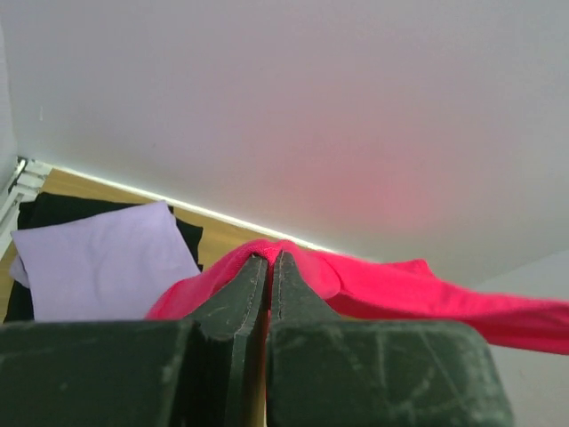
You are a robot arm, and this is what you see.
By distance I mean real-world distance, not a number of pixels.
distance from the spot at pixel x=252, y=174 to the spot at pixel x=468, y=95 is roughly 38.4 centimeters
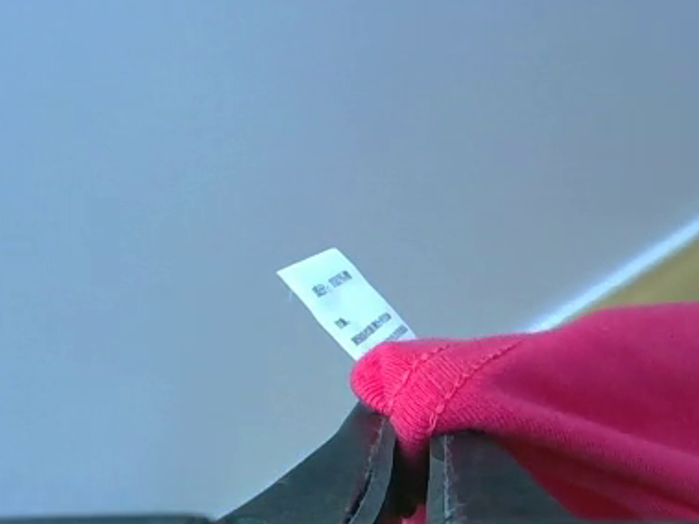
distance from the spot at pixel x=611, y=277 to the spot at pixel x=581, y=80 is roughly 24.9 centimeters
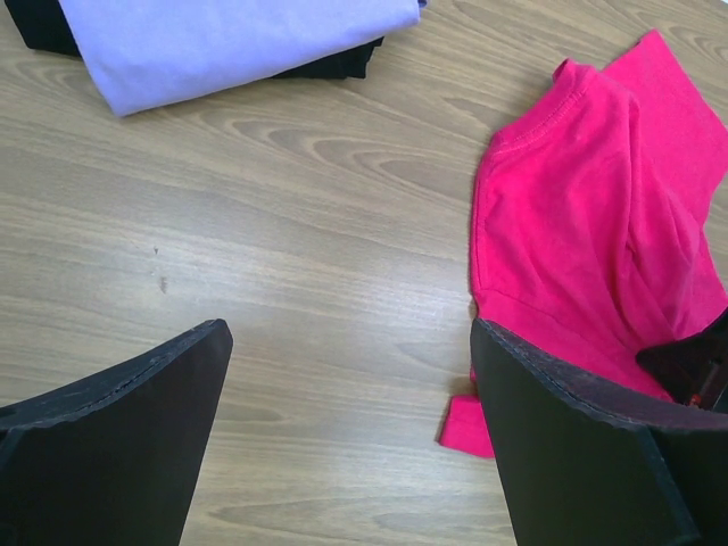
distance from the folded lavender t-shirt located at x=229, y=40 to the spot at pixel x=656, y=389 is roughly 45.9 centimeters
